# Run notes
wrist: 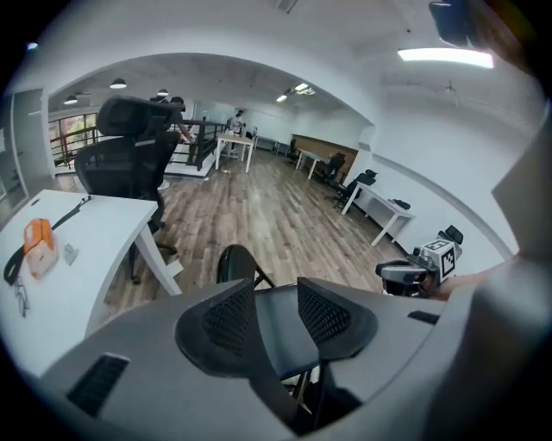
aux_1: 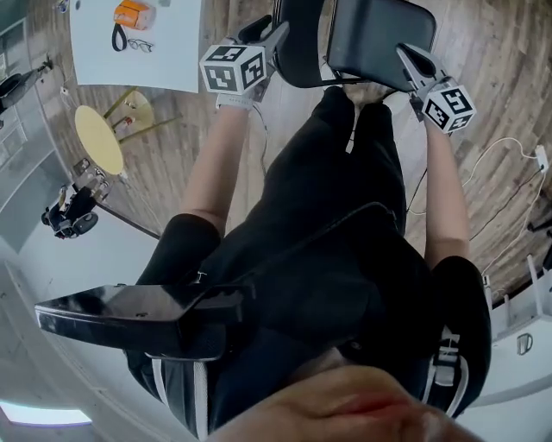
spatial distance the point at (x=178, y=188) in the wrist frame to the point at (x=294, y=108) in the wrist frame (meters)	6.6
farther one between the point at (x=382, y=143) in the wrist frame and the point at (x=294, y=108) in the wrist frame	point at (x=294, y=108) in the wrist frame
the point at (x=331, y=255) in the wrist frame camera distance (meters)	1.5
